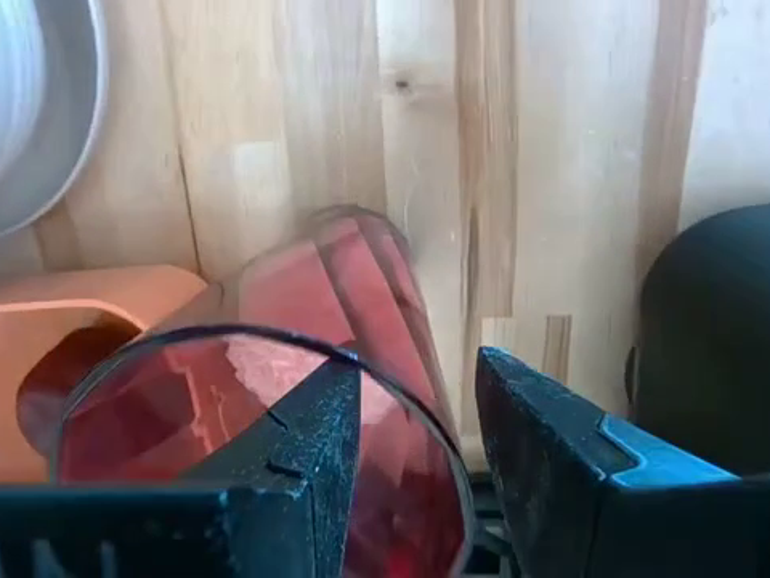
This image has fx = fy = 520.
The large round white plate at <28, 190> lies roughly 23 centimetres from the fingertips.
